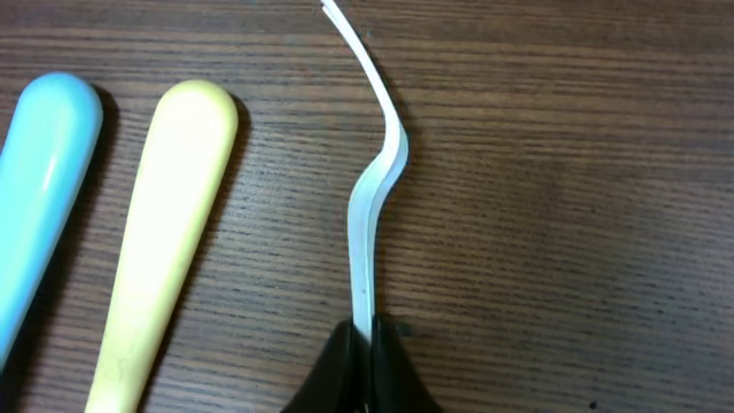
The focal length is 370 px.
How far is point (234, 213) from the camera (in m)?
0.103
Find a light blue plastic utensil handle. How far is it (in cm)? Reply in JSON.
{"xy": [57, 118], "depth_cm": 9.5}
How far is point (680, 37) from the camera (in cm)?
10.1
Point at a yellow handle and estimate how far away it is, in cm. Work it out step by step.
Position in the image: (187, 149)
Edges: (123, 240), (191, 259)
Apparent size = √((191 - 123)² + (259 - 240)²) = 71 px
Actual size ≈ 1.7 cm
Distance from the camera = focal length × actual size / apparent size = 370 × 1.7 / 71 = 8.9 cm
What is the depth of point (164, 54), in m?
0.105
